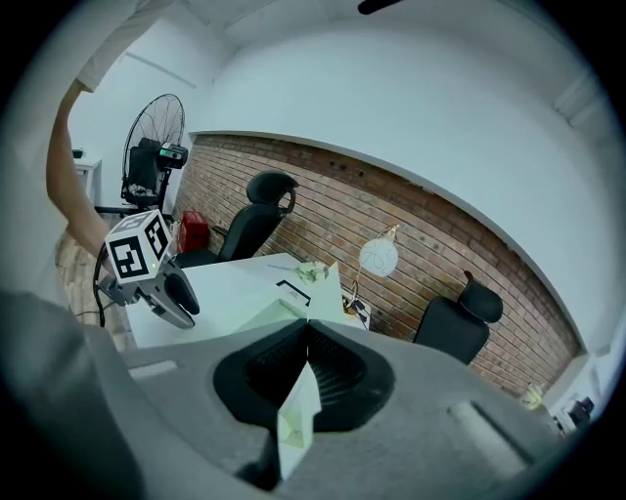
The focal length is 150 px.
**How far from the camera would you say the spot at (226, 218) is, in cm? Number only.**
121

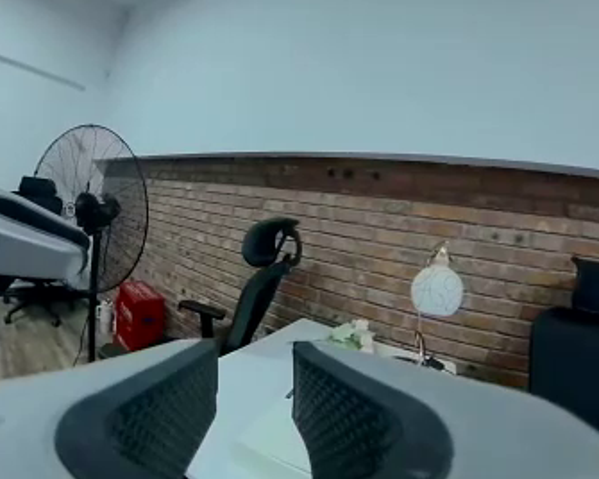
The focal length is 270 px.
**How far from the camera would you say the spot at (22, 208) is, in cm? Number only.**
15

